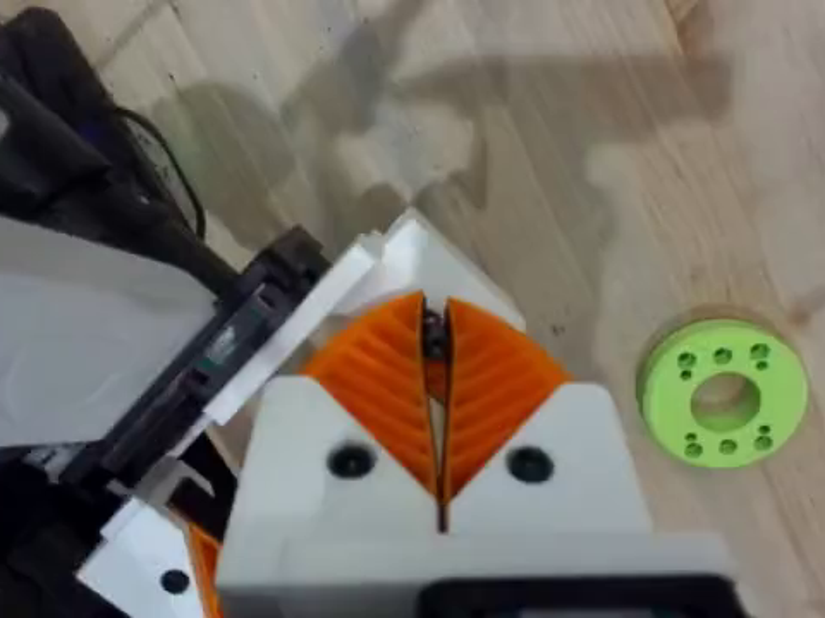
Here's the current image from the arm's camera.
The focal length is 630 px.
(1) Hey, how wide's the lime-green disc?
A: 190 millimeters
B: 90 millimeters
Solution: B
